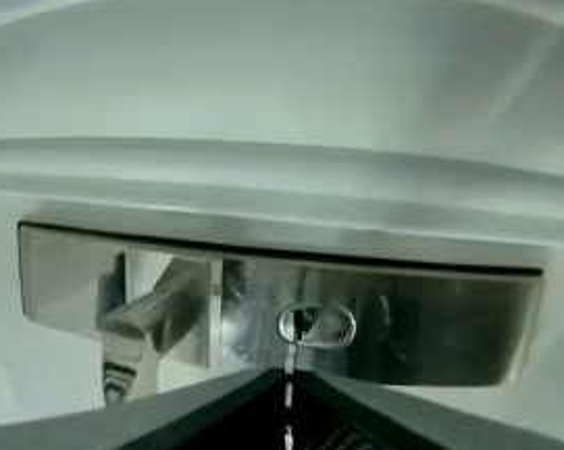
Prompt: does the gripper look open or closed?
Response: closed, or nearly so

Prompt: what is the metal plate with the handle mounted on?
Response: the metal plate is mounted on a white door-like panel.

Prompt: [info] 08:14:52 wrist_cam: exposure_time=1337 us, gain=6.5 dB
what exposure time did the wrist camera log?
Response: 1337 us

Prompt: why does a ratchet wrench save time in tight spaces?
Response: it lets you swing the handle back and forth without taking the wrench off the bolt.

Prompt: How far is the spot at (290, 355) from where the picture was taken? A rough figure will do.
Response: Approximately 6 inches.

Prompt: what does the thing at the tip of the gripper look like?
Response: a thin, light-coloured strip reaching to the keyhole

